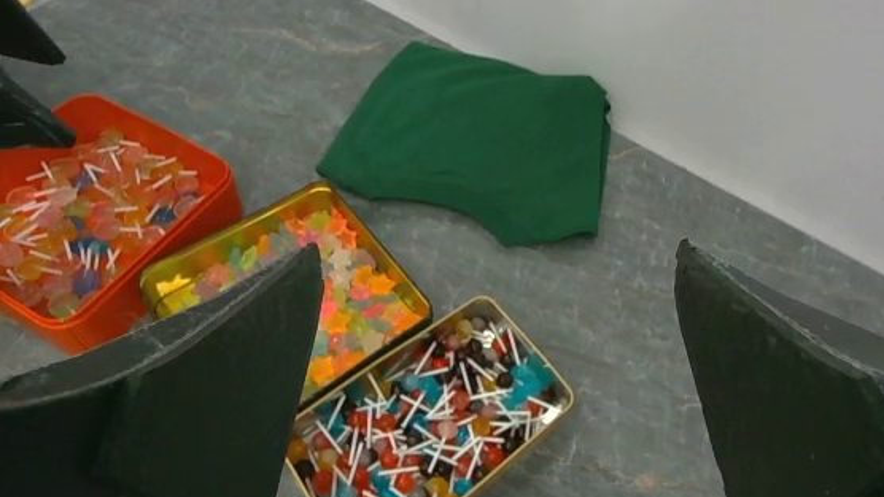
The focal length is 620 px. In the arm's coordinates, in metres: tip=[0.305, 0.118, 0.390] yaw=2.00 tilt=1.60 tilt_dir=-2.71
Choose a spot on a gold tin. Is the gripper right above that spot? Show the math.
Gold tin: pixel (482, 305)
Spot straight below the gripper: below the image
Offset right in the image ~ 0.033 m
Offset up in the image ~ 0.186 m
Image right, in the arm's axes = (cos(yaw), sin(yaw)) = (cos(2.00), sin(2.00)) = (-0.416, 0.909)
Image up, in the arm's axes = (-sin(yaw), cos(yaw)) = (-0.909, -0.416)
Move = offset right * image right + offset up * image up = 0.033 * (-0.416, 0.909) + 0.186 * (-0.909, -0.416) = (-0.183, -0.047) m
New position = tip + move = (0.305, 0.118) + (-0.183, -0.047) = (0.122, 0.071) m
Length of the move = sqrt((-0.183)**2 + (-0.047)**2) = 0.189 m
Lined up (within 0.02 m)? 0.189 >= 0.02, so no
